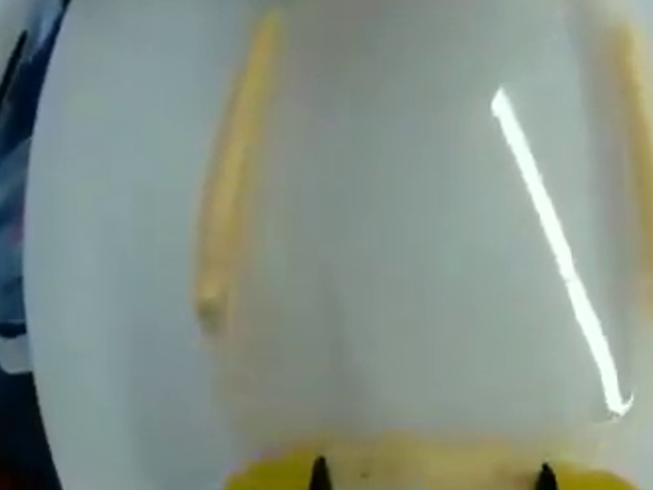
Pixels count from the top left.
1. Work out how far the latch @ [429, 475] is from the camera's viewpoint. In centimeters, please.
About 11.6 centimeters
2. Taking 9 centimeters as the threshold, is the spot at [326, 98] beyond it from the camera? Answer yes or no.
Yes
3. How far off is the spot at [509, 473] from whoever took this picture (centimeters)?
About 10.9 centimeters
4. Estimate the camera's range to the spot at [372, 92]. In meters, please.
About 0.153 meters
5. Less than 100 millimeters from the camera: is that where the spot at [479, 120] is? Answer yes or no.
No
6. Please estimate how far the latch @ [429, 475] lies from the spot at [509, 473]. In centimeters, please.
About 2.6 centimeters
